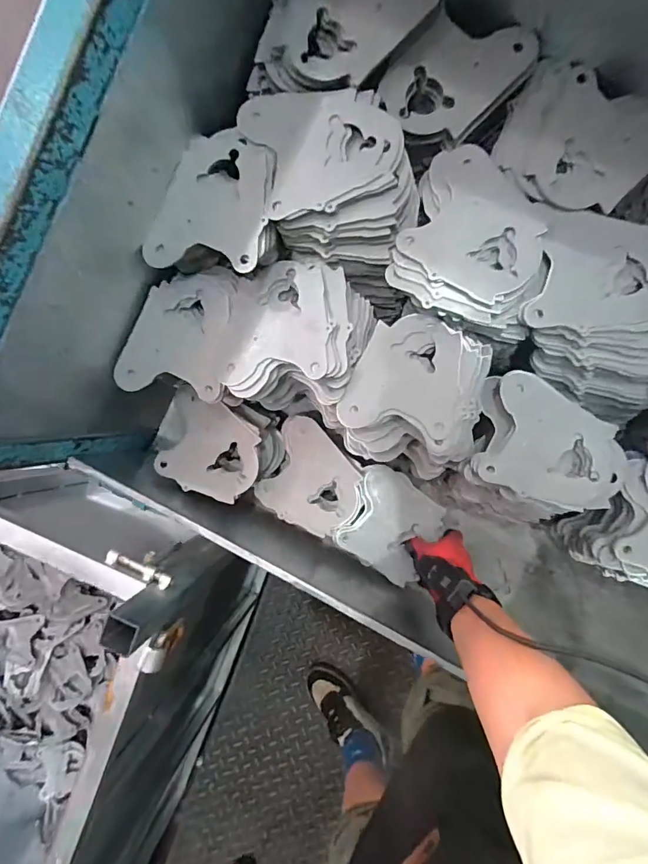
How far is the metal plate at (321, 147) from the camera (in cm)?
46.8
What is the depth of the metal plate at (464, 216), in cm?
48.0
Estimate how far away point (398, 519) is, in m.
0.644
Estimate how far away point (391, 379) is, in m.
0.511
